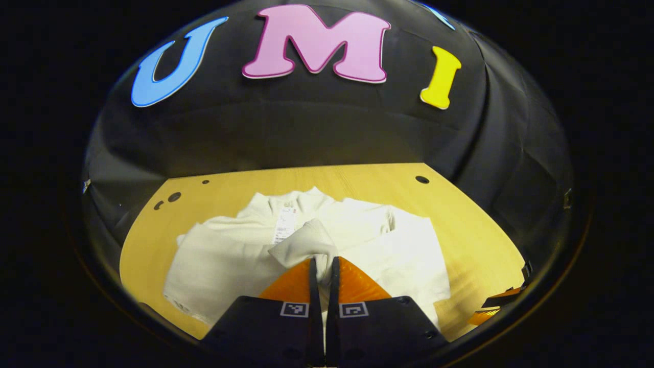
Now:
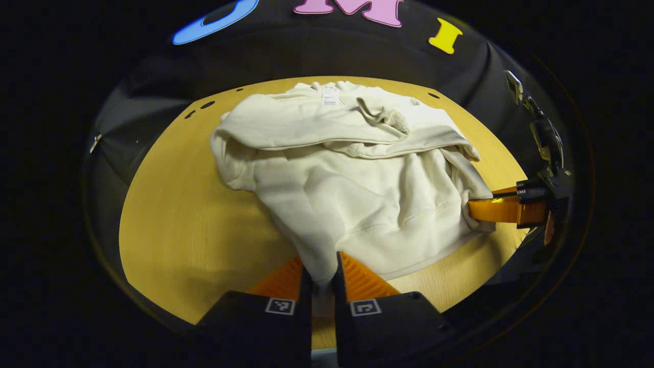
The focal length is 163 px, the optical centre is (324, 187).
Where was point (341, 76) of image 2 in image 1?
[315, 167]
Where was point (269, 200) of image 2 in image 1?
out of view
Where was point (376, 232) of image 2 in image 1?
out of view
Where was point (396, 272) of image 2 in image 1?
out of view
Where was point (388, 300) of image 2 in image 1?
on the gripper
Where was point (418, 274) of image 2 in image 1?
out of view
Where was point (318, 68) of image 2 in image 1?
[286, 158]
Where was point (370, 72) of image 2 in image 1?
[347, 159]
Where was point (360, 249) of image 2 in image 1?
out of view
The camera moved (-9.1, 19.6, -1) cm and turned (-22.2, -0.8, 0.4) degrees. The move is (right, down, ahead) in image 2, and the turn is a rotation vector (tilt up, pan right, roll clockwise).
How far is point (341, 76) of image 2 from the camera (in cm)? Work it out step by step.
Match in image 1: (315, 167)
Lens distortion: too large to triangulate
Depth ≈ 46.1 cm
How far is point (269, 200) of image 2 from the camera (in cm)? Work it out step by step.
Match in image 1: out of view, so can't triangulate
Depth ≈ 14.9 cm
